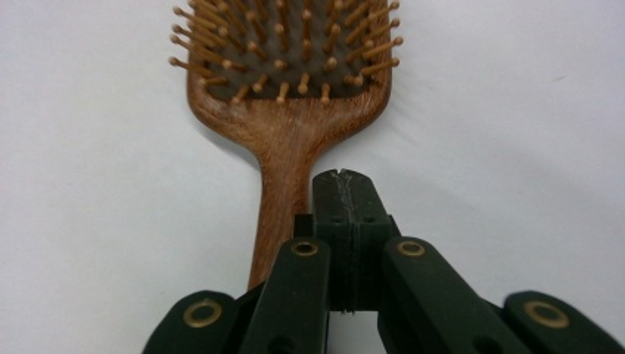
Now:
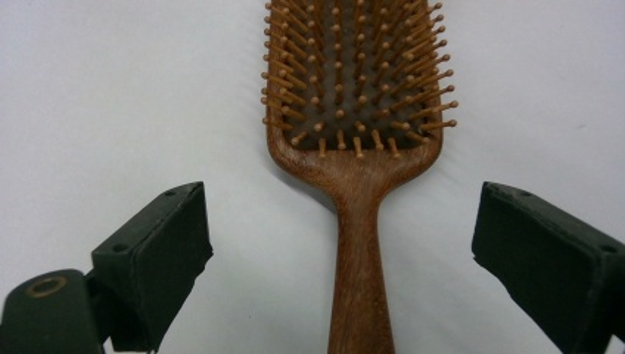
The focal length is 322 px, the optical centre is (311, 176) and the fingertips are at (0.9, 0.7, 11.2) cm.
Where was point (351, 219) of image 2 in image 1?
[274, 178]
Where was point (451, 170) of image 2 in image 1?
[406, 128]
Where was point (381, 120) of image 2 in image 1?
[312, 61]
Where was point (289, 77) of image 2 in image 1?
[212, 17]
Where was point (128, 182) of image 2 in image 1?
[39, 142]
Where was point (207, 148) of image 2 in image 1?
[128, 105]
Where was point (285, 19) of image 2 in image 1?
out of view
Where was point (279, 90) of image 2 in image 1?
[200, 32]
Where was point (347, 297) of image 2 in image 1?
[263, 268]
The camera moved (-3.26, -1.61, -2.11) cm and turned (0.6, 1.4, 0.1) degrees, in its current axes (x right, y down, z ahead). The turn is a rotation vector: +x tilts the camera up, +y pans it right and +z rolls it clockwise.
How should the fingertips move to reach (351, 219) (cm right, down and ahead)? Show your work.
Match in image 1: (274, 178)
Lens distortion: small
With the camera's turn undone = (274, 178) rotated by (-0.6, -1.4, -0.1) degrees = (266, 181)
Disparity in x = 266 - 351 = -85 px
Pixels from centre = 266 - 311 = -45 px
Depth = (focal length * move right - pixels from centre * move ahead) / disparity = (322 * (-3.26) - (-45) * (-2.11)) / (-85) = (-1049.72 - 94.95) / (-85) = -1144.67 / (-85) = 13.5 cm
Right of the camera = (x - centre x) * depth / focal length = (351 - 311) * 13.5 / 322 = 1.7 cm
Down from the camera = (y - centre y) * depth / focal length = (219 - 176) * 13.5 / 322 = 1.8 cm
Offset = (right, down, depth) - fingertips = (1.7, 1.8, 13.5) - (0.9, 0.7, 11.2) = (0.8, 1.1, 2.3) cm
If I closed now, would that point be between the fingertips? no
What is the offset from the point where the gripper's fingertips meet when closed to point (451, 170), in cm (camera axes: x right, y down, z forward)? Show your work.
Match in image 1: (406, 128)
Lens distortion: small
With the camera's turn undone = (406, 128) rotated by (-0.6, -1.4, -0.1) degrees = (397, 132)
Disparity in x = 397 - 451 = -54 px
Pixels from centre = 397 - 311 = 86 px
Depth = (focal length * move right - pixels from centre * move ahead) / disparity = (322 * (-3.26) - 86 * (-2.11)) / (-54) = (-1049.72 - (-181.46)) / (-54) = -868.26 / (-54) = 16.1 cm
Right of the camera = (x - centre x) * depth / focal length = (451 - 311) * 16.1 / 322 = 7.0 cm
Down from the camera = (y - centre y) * depth / focal length = (170 - 176) * 16.1 / 322 = -0.3 cm
Offset = (right, down, depth) - fingertips = (7.0, -0.3, 16.1) - (0.9, 0.7, 11.2) = (6.1, -1.0, 4.9) cm
If I closed now, would that point be between the fingertips? no
